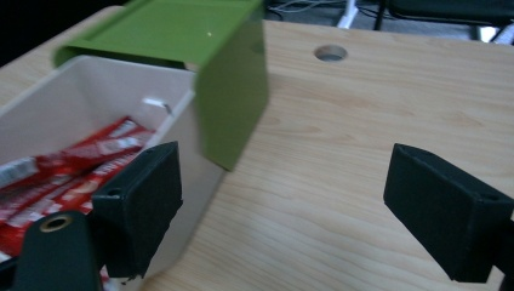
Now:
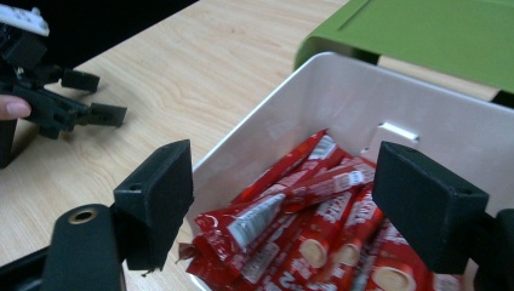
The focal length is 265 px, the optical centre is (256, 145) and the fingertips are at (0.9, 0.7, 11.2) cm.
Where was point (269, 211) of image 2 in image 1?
[17, 170]
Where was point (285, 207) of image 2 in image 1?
[48, 169]
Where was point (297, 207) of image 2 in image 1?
[67, 169]
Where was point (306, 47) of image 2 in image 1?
[63, 54]
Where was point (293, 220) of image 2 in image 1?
[74, 182]
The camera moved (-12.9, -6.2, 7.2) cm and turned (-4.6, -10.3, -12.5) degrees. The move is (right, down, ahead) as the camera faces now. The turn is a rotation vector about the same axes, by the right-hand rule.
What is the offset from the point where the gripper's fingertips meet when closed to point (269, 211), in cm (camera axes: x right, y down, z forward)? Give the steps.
In image 1: (17, 170)
Lens distortion: small
With the camera's turn undone = (17, 170) rotated by (4.6, 10.3, 12.5) degrees = (94, 106)
Disparity in x = 94 − 269 = -175 px
Pixels from centre = 94 − 256 = -162 px
Depth = (focal length × move right − pixels from centre × move ahead) / disparity = (265 × (-12.9) − (-162) × 7.2) / (-175) = (-3418.5 − (-1166.4)) / (-175) = -2252.1 / (-175) = 12.9 cm
Right of the camera = (x − centre x) × depth / focal length = (269 − 256) × 12.9 / 265 = 0.6 cm
Down from the camera = (y − centre y) × depth / focal length = (211 − 145) × 12.9 / 265 = 3.2 cm
Offset = (right, down, depth) − fingertips = (0.6, 3.2, 12.9) − (0.9, 0.7, 11.2) = (-0.3, 2.5, 1.7) cm
Between the fingers? no
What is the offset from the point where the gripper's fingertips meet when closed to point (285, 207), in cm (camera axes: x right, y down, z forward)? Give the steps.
In image 1: (48, 169)
Lens distortion: small
With the camera's turn undone = (48, 169) rotated by (4.6, 10.3, 12.5) degrees = (117, 111)
Disparity in x = 117 − 285 = -168 px
Pixels from centre = 117 − 256 = -139 px
Depth = (focal length × move right − pixels from centre × move ahead) / disparity = (265 × (-12.9) − (-139) × 7.2) / (-168) = (-3418.5 − (-1000.8)) / (-168) = -2417.7 / (-168) = 14.4 cm
Right of the camera = (x − centre x) × depth / focal length = (285 − 256) × 14.4 / 265 = 1.6 cm
Down from the camera = (y − centre y) × depth / focal length = (207 − 145) × 14.4 / 265 = 3.4 cm
Offset = (right, down, depth) − fingertips = (1.6, 3.4, 14.4) − (0.9, 0.7, 11.2) = (0.7, 2.7, 3.2) cm
Between the fingers? no
